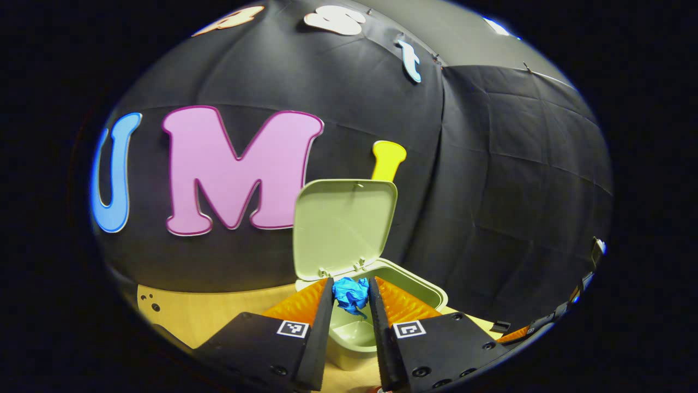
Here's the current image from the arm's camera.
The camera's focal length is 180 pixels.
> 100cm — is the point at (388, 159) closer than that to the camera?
yep
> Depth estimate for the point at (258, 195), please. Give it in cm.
about 35.6cm
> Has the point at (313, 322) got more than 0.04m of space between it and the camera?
yep
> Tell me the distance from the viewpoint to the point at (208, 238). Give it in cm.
about 31.0cm
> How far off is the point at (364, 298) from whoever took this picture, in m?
about 0.116m
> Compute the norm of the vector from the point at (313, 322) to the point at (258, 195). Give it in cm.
about 35.3cm
